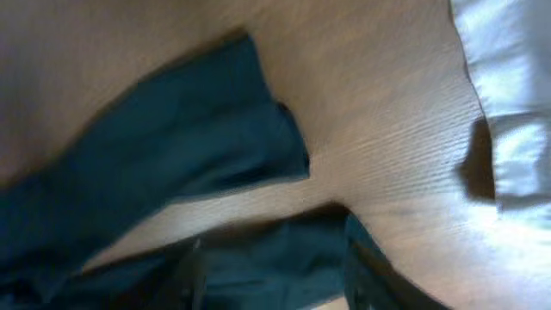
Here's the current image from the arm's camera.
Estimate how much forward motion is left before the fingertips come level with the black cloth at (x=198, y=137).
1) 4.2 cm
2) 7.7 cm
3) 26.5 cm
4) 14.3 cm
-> 4
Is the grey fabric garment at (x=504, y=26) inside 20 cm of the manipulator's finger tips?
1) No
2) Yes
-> 2
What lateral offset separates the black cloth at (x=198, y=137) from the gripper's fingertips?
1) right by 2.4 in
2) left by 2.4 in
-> 2
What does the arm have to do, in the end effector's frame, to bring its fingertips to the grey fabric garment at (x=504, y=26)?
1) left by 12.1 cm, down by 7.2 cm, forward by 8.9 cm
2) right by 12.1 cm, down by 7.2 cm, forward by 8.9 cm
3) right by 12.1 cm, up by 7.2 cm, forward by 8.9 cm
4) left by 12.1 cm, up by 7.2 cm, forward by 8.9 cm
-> 3
